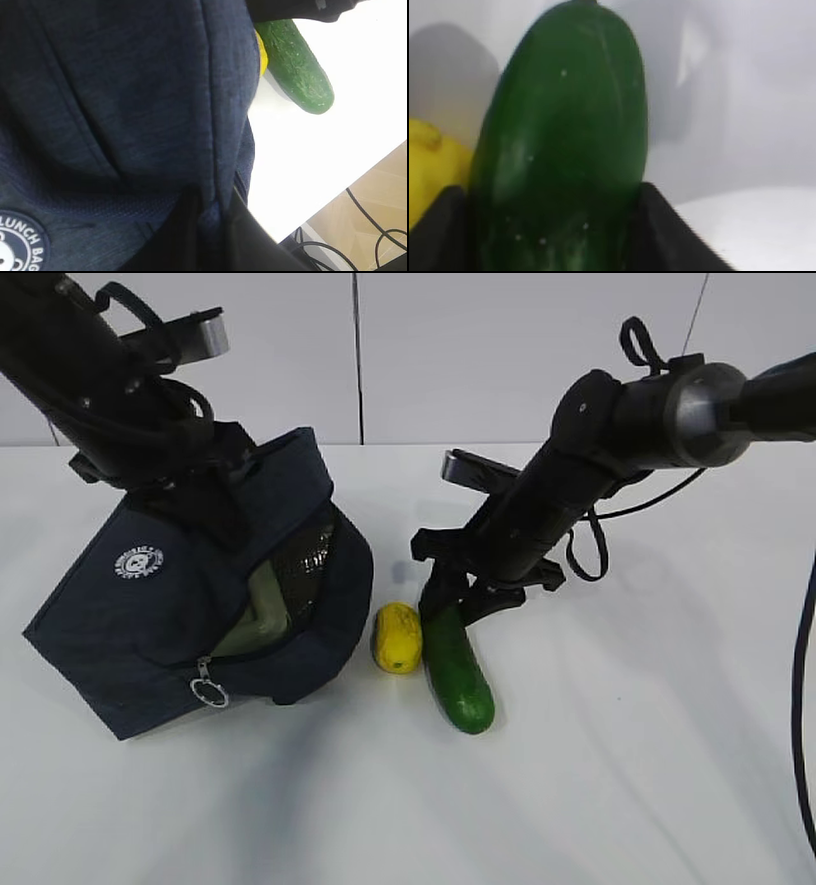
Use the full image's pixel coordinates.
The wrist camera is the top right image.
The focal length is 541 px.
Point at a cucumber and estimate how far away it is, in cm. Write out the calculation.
Position in the image: (561, 183)
Endpoints: (469, 187), (631, 209)
Size in the image = sqrt((631 - 469)^2 + (209 - 187)^2) = 163 px
True size ≈ 3.3 cm
Distance from the camera = focal length * true size / size in the image = 541 * 3.3 / 163 = 11.0 cm
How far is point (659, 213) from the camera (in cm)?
10.1
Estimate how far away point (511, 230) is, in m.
0.10
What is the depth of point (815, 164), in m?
0.13
